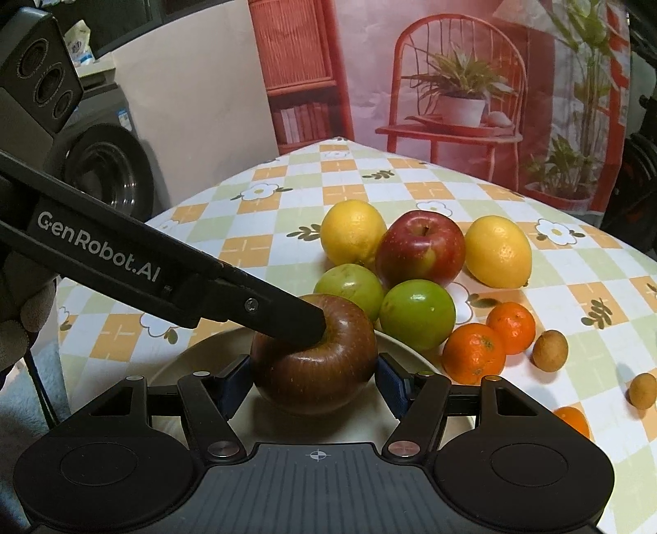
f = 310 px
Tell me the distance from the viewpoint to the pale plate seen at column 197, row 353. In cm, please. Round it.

18 centimetres

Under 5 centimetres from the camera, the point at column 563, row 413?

Nope

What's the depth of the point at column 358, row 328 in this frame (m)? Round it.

0.13 metres

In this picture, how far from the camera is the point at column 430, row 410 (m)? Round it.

0.07 metres

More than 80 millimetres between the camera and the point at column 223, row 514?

Nope

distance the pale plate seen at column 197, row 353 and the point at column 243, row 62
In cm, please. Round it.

108 centimetres

